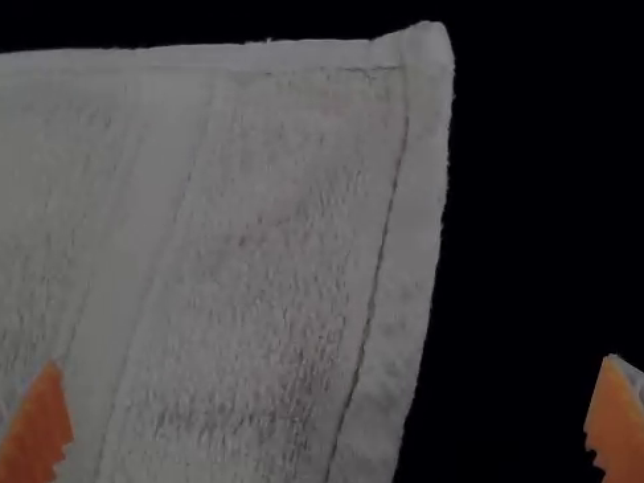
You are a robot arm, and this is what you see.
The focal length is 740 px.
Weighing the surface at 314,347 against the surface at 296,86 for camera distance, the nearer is the surface at 314,347.
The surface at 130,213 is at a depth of 7.6 in.
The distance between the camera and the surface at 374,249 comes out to 7.0 in.
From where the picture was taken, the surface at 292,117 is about 7.7 in away.
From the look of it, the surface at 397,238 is 6.9 in from the camera.
